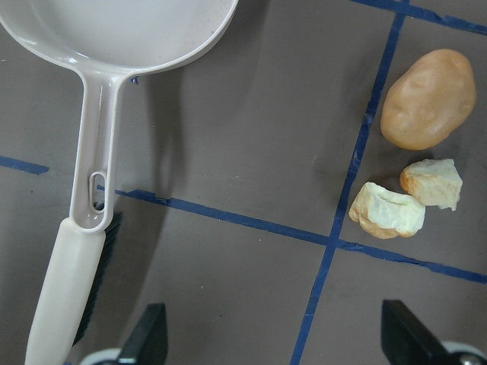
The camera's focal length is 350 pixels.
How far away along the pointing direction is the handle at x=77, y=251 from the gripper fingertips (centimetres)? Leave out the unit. 14.4
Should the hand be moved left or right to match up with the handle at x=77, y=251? left
